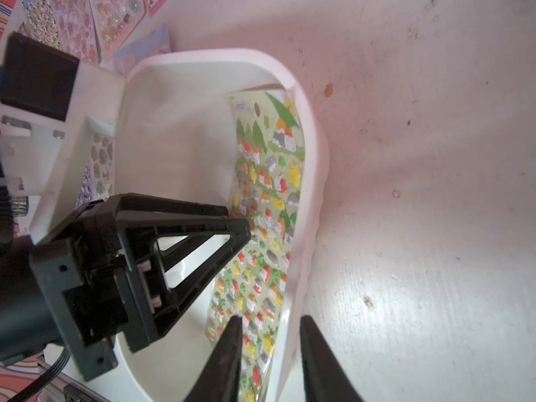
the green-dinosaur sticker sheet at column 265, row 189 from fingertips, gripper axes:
Left: 1 centimetre, then up: 1 centimetre, then forward: 10 centimetres
